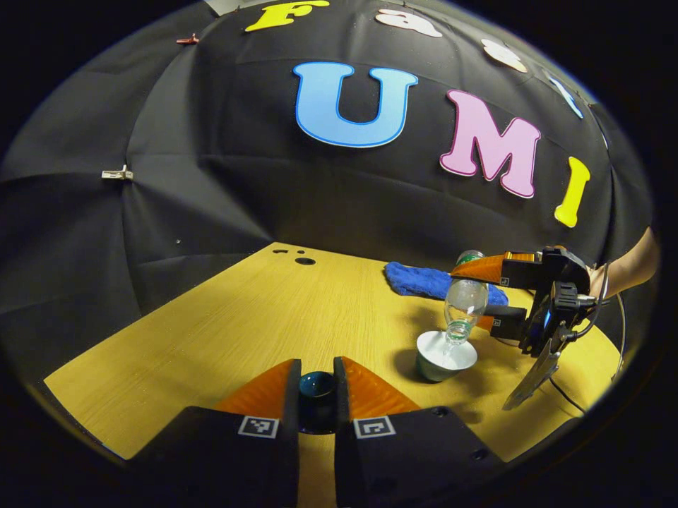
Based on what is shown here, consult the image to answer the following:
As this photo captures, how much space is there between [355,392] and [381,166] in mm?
575

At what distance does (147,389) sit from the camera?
0.115 metres

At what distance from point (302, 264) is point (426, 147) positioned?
48.8 centimetres

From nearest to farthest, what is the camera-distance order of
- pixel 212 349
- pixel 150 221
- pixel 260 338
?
pixel 212 349 < pixel 260 338 < pixel 150 221

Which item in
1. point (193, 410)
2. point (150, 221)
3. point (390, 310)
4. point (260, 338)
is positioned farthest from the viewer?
point (150, 221)

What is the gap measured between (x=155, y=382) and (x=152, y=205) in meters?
0.587

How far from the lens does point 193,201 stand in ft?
1.835

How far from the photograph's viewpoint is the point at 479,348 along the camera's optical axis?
284 millimetres

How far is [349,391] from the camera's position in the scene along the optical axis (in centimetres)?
9.5

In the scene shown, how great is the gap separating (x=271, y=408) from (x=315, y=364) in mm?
163

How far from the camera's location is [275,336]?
0.864 feet

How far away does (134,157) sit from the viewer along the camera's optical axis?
0.383 m

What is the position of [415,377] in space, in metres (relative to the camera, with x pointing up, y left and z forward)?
(-0.164, -0.097, 0.222)

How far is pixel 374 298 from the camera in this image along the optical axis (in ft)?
1.441

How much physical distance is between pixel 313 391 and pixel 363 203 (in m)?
0.562

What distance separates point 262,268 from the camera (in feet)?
1.647

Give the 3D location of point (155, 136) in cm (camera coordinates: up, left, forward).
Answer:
(40.5, 51.8, 40.5)

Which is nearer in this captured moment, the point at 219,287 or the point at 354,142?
the point at 219,287

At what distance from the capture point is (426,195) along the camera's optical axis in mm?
568

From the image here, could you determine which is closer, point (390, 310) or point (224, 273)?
point (390, 310)

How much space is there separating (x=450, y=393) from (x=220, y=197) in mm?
745

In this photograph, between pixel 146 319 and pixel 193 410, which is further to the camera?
pixel 146 319

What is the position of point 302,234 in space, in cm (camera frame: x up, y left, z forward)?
(6.7, 10.8, 67.0)
